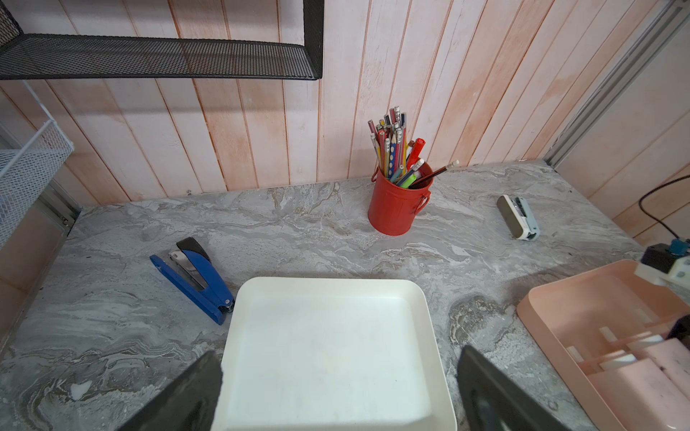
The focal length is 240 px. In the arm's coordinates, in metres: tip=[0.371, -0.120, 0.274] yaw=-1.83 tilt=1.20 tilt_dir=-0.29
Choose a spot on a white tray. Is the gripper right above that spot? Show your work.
White tray: at (331, 361)
Where the gripper would land: (322, 419)
Error right in the image ≈ 0.010 m
Error up in the image ≈ 0.057 m
Image right, in the arm's axes = (cos(yaw), sin(yaw)) = (cos(-1.83), sin(-1.83)) = (-0.256, -0.967)
Image up, in the arm's axes = (-sin(yaw), cos(yaw)) = (0.967, -0.256)
Move = error right × image right + error up × image up = 0.010 × (-0.256, -0.967) + 0.057 × (0.967, -0.256) = (0.053, -0.024) m
Target = tip + move = (0.371, -0.120) + (0.053, -0.024) = (0.424, -0.144) m
Distance to move = √(0.053² + (-0.024)²) = 0.058 m
Lined up (within 0.02 m)? 0.058 ≥ 0.02, so no
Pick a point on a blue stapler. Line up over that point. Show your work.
Blue stapler: at (212, 297)
Where the gripper would land: (322, 419)
Error right in the image ≈ -0.161 m
Error up in the image ≈ 0.125 m
Image right, in the arm's axes = (cos(yaw), sin(yaw)) = (cos(-1.83), sin(-1.83)) = (-0.256, -0.967)
Image up, in the arm's axes = (-sin(yaw), cos(yaw)) = (0.967, -0.256)
Move = error right × image right + error up × image up = -0.161 × (-0.256, -0.967) + 0.125 × (0.967, -0.256) = (0.162, 0.124) m
Target = tip + move = (0.371, -0.120) + (0.162, 0.124) = (0.533, 0.004) m
Distance to move = √(0.162² + 0.124²) = 0.204 m
Lined up before moving (within 0.02 m)? 0.204 ≥ 0.02, so no
